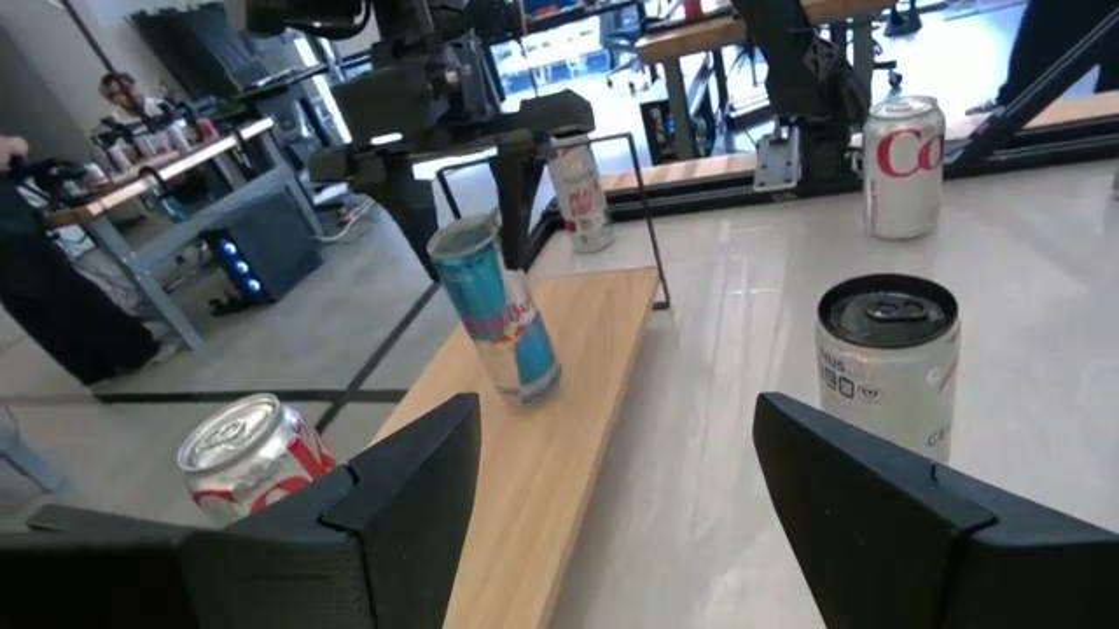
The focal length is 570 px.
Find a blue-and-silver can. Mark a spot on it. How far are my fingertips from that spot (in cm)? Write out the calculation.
Where the fingertips would meet: at (617, 418), depth ≈ 11.0 cm
Blue-and-silver can: at (499, 306), depth ≈ 39.0 cm
Forward = object depth - fingertip depth = 39.0 - 11.0 = 28.0 cm
Right of the fingertips ≈ -5.5 cm
Down from the fingertips ≈ -2.8 cm
Distance = √(forward² + right² + down²) = √(28.0² + (-5.5)² + (-2.8)²) = 28.7 cm
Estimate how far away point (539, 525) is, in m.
0.350
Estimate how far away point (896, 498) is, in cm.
6.7
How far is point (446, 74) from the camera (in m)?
0.326
